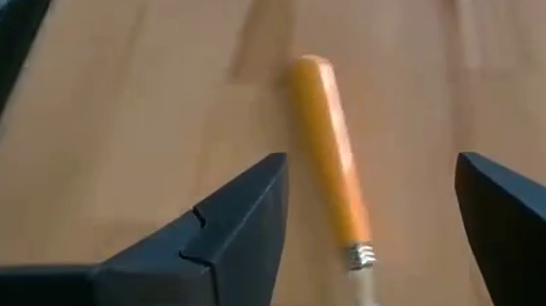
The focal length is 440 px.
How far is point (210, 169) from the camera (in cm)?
20.6
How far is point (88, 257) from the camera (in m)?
0.185
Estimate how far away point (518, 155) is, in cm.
21.5
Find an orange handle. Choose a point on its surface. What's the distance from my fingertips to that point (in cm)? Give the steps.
Where the fingertips would meet: pixel (380, 169), depth ≈ 10.9 cm
Orange handle: pixel (312, 75), depth ≈ 22.3 cm
Forward = object depth − fingertip depth = 22.3 − 10.9 = 11.4 cm
Right of the fingertips ≈ -2.3 cm
Down from the fingertips ≈ -2.8 cm
Distance = √(forward² + right² + down²) = √(11.4² + (-2.3)² + (-2.8)²) = 12.0 cm
